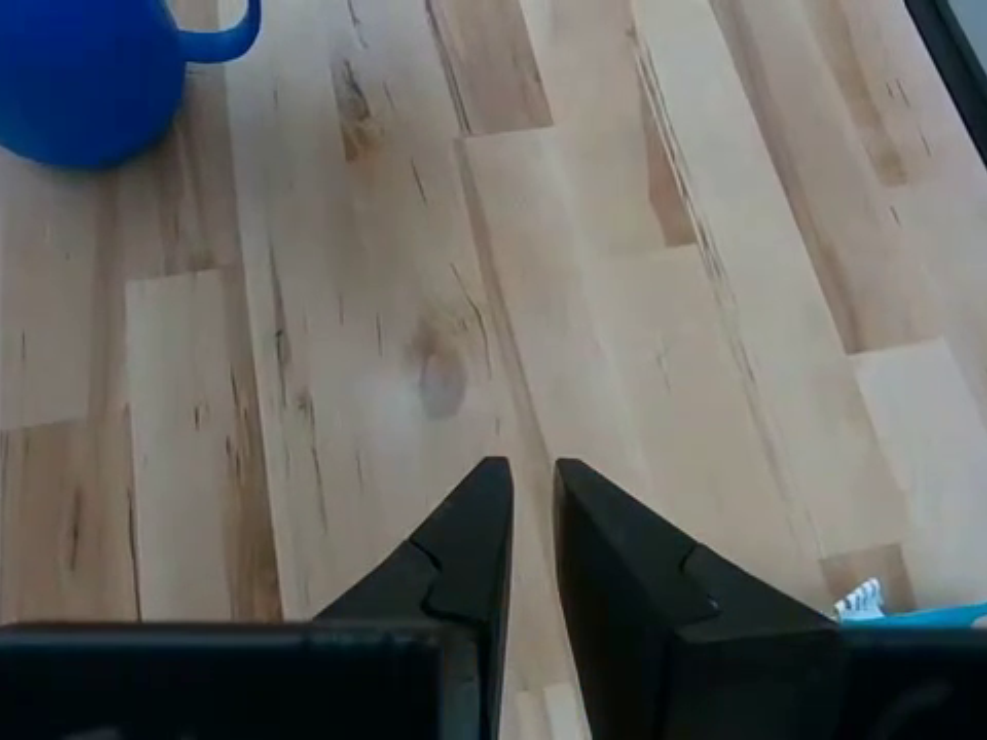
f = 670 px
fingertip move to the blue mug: Left by 14.5 centimeters; up by 7.5 centimeters; forward by 13.2 centimeters.
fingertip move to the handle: Left by 11.7 centimeters; up by 8.8 centimeters; forward by 18.9 centimeters.
